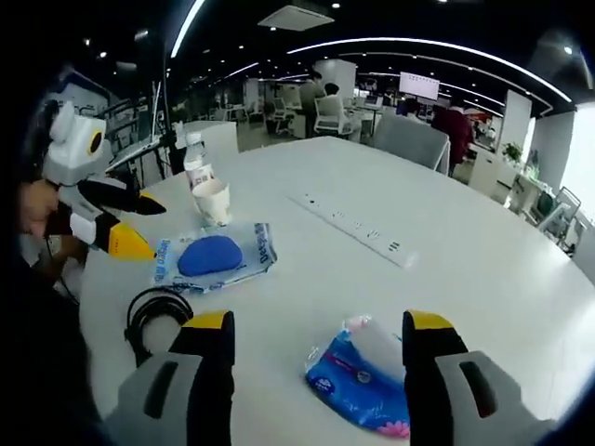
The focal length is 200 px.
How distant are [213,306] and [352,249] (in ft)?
0.764

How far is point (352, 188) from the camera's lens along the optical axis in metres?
0.507

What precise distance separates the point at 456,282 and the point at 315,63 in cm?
606.4

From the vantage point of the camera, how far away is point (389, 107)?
292.8 centimetres

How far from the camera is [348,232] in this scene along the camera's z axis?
14.16 inches

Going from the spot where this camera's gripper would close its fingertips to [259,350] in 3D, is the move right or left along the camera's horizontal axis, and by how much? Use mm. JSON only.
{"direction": "left", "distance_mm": 72}

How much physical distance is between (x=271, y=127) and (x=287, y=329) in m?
5.136

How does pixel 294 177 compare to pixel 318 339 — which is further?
pixel 294 177

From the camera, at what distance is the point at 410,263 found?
0.299m

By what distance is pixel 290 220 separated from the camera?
38.3 cm

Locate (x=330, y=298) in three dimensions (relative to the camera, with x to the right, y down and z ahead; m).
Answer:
(0.022, 0.094, 0.248)

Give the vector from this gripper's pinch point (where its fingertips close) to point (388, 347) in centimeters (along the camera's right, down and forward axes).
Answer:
(5.9, 5.9, 2.4)

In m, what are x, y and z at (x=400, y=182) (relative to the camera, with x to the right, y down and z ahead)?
(0.268, -0.138, 0.561)

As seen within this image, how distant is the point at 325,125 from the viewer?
2862mm

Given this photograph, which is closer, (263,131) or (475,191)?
(475,191)

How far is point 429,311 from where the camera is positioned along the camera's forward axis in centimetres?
22.4

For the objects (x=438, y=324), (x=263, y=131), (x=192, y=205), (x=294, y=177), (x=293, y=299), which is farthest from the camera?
(x=263, y=131)

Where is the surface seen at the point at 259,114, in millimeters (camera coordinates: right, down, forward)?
(-1531, -3203, 4837)

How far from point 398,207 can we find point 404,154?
23.22 inches

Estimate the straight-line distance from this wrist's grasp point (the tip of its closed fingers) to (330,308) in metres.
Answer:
0.120

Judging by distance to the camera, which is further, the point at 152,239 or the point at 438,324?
the point at 152,239

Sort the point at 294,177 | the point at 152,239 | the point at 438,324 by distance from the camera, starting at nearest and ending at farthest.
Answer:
the point at 438,324
the point at 152,239
the point at 294,177

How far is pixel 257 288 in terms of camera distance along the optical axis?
0.841 feet

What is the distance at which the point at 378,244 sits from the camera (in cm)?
33.4

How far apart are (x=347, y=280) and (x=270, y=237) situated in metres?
0.136

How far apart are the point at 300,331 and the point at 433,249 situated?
0.282 m

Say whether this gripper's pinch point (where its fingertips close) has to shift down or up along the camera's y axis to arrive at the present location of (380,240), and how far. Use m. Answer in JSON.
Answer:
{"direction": "up", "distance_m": 0.032}
